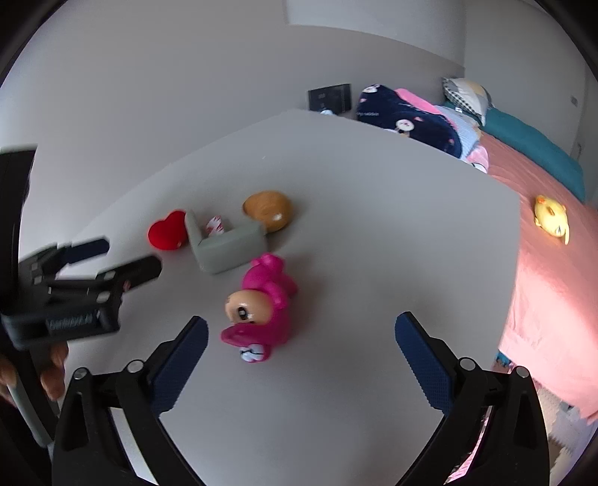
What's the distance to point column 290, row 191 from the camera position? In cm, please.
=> It's 24.5 centimeters away.
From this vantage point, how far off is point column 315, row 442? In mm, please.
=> 99 millimeters.
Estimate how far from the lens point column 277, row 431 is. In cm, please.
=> It's about 10.5 centimeters away.
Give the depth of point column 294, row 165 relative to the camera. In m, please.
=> Somewhere near 0.280 meters.
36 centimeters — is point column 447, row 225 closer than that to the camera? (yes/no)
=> yes
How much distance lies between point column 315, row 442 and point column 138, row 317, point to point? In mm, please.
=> That's roughly 170 millimeters.
